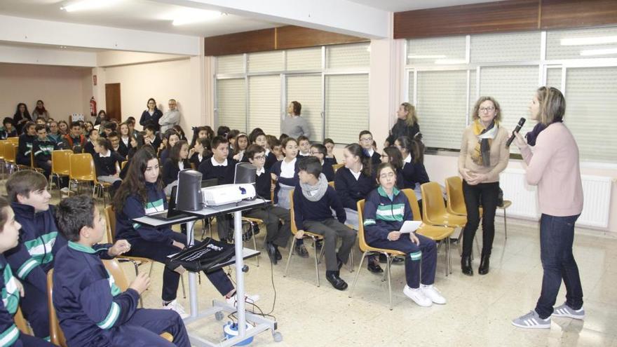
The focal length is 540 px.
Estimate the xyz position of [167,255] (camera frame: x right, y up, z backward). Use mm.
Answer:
(-958, -556, -3627)

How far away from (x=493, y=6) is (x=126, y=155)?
18.3ft

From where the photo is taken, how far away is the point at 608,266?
4980 mm

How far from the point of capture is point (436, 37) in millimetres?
7211

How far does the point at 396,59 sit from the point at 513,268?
3697 mm

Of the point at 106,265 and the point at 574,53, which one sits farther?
the point at 574,53

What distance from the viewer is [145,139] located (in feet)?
27.6

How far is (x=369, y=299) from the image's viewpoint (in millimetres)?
4117

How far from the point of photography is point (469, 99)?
7.09m

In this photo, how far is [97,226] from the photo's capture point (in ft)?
7.95

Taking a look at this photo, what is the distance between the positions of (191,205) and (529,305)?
2.68 m

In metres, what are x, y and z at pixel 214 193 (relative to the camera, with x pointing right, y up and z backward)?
(-0.51, -0.11, -2.91)

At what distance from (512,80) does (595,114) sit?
1.05 m

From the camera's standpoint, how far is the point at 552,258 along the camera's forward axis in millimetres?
3430

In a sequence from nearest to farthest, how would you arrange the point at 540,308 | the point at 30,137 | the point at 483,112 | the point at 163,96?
the point at 540,308 → the point at 483,112 → the point at 30,137 → the point at 163,96

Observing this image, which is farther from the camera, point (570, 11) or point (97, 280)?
point (570, 11)

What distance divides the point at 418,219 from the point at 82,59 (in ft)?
38.5

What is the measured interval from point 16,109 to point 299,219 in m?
12.8

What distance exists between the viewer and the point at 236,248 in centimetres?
309

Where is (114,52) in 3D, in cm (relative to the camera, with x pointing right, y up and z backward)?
(-475, 297, -1311)

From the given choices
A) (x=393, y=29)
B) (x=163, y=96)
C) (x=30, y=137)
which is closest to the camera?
(x=393, y=29)

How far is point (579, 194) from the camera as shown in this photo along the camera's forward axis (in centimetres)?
338

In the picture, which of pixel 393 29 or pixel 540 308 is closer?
pixel 540 308
